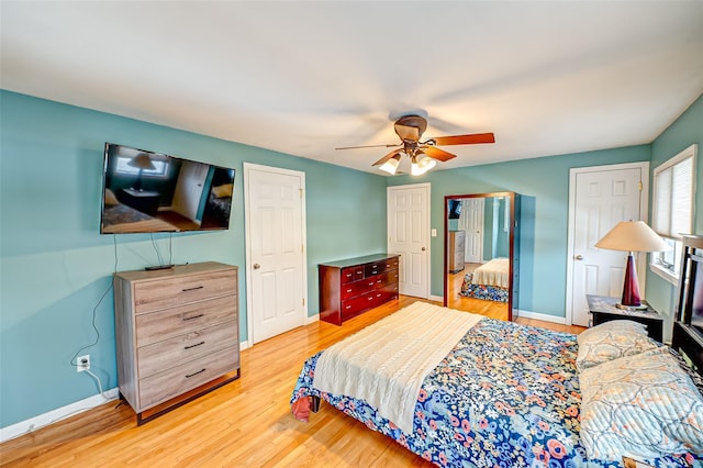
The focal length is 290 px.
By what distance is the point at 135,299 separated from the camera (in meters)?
2.03

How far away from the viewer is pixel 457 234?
4.30 m

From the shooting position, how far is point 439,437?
5.16 ft

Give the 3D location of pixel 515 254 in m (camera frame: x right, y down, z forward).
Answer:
(2.20, 0.27, 3.91)

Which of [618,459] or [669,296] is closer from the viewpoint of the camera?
[618,459]

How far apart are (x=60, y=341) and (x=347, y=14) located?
2894 millimetres

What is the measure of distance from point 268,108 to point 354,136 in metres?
0.98

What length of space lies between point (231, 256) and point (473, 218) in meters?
3.23

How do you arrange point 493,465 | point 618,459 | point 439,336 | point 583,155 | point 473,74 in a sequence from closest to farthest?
point 618,459, point 493,465, point 473,74, point 439,336, point 583,155

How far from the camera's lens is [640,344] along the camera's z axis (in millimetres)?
1657

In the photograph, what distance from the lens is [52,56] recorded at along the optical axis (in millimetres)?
1549

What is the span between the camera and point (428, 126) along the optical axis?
8.84 feet

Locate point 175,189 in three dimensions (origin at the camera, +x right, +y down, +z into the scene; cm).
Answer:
(-148, -37, 245)

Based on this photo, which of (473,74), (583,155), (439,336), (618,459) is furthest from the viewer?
(583,155)

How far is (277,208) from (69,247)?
6.32ft

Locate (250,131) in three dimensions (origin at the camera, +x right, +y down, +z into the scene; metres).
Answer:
(-0.96, -0.98, 2.79)

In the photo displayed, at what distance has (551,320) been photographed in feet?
13.1

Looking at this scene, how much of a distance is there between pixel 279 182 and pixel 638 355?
3448 mm

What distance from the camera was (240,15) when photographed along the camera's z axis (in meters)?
1.27

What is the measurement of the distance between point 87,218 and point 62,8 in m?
1.56

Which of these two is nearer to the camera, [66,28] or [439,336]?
[66,28]

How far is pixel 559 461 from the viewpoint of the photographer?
1237 mm

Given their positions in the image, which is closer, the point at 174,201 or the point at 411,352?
the point at 411,352
